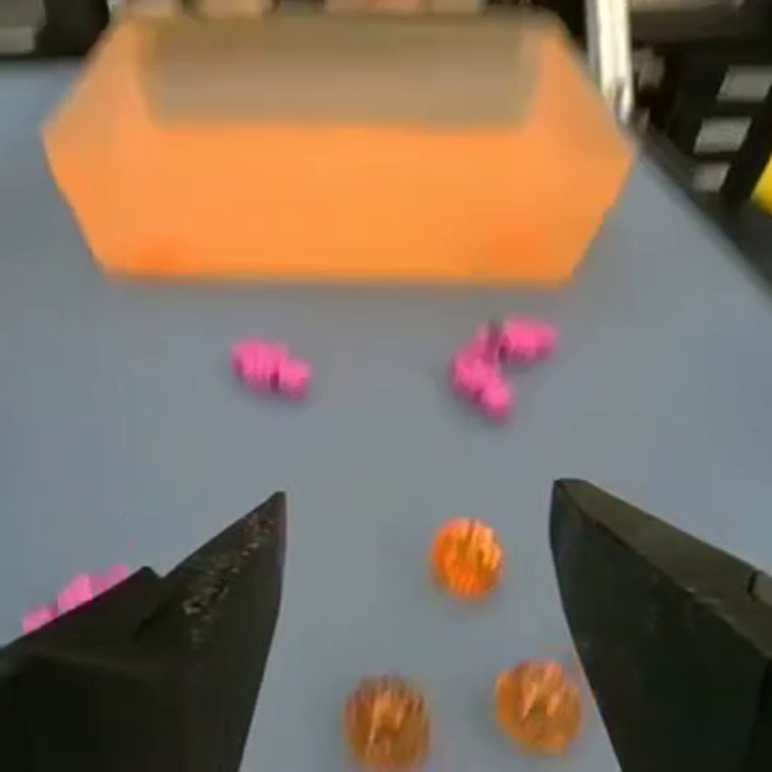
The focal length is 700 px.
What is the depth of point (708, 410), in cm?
27.9
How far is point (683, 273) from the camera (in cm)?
34.7
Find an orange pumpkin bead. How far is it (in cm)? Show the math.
Location: (468, 554)
Edges: (467, 520), (467, 597)
Size in pixels = 597 - 520 = 77 px
Real size ~ 2.4 cm
Depth = focal length * real size / size in pixels = 700 * 2.4 / 77 = 21.8 cm
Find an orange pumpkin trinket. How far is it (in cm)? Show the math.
Location: (387, 706)
Edges: (346, 722), (427, 722)
Size in pixels = 427 - 346 = 81 px
Real size ~ 2.2 cm
Depth = focal length * real size / size in pixels = 700 * 2.2 / 81 = 19.0 cm
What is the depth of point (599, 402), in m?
0.281
